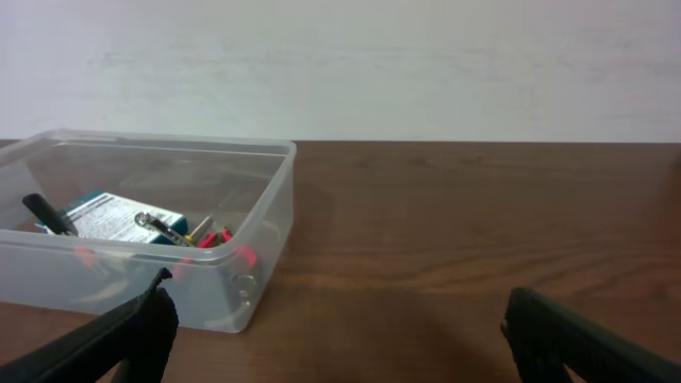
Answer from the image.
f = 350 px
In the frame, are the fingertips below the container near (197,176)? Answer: Yes
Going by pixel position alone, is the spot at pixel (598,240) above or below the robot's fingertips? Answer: Above
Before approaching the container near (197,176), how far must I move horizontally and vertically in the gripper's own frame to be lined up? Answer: Left: 169 mm, down: 84 mm
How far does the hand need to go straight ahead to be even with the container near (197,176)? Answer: 307 mm
